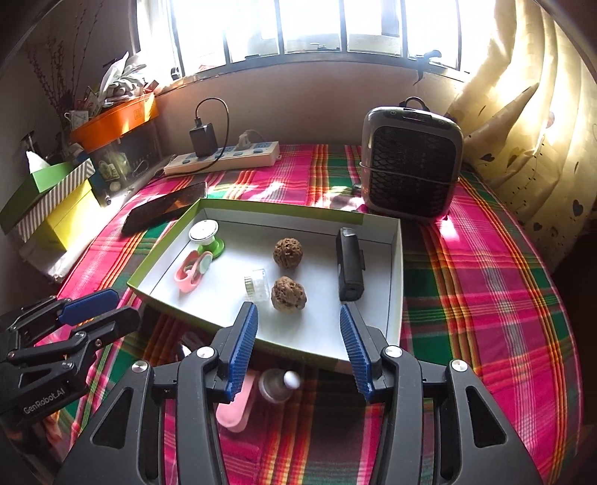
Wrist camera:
Input: Find the real distance, not the image one, between pixel (183,87) and pixel (334,237).
A. 582 mm
B. 1113 mm
Output: A
Input: need distance pixel (380,72) to pixel (460,309)
A. 480 mm
B. 950 mm
Output: A
Input: what depth is pixel (460,309) at
A. 544 mm
B. 171 mm
C. 305 mm
D. 970 mm
Output: B
